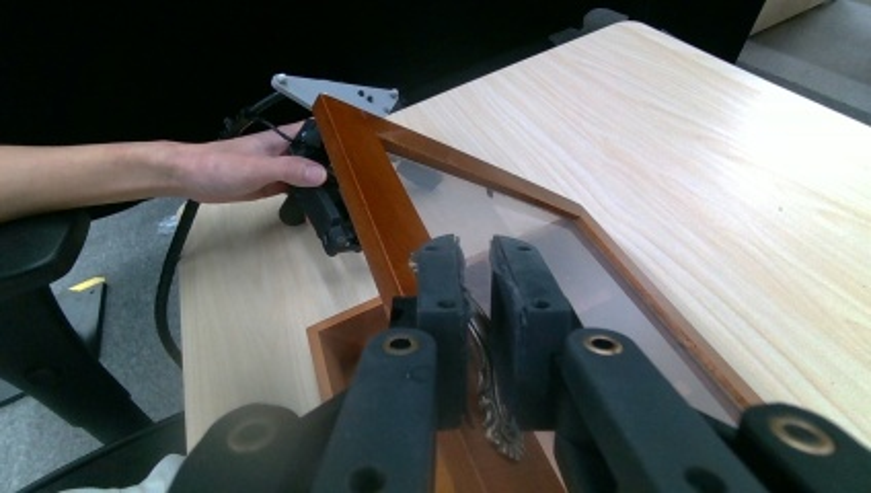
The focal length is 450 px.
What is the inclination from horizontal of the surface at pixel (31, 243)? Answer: 14 deg.
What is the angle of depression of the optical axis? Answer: 49 deg.
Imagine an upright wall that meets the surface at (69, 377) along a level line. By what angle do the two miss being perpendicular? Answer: 89 deg.
